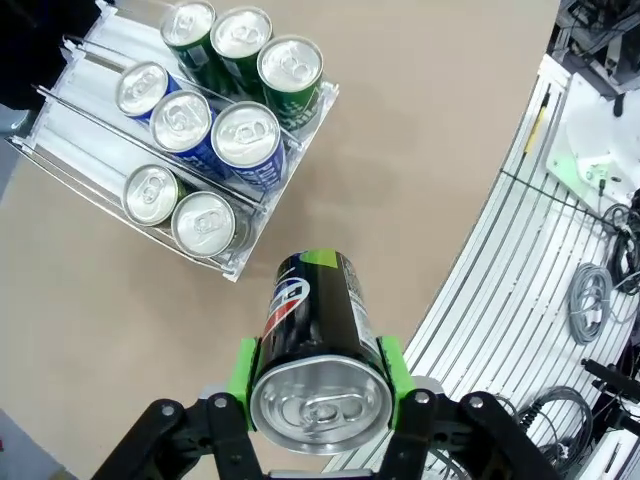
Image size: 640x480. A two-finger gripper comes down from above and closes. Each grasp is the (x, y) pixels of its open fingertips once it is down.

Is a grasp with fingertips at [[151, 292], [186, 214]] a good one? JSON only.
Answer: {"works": false, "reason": "finger_hits_object"}

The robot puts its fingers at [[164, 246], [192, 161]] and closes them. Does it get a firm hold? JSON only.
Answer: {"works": false, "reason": "blocked"}

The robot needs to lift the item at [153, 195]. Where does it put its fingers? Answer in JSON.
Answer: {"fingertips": [[175, 252], [216, 179]]}

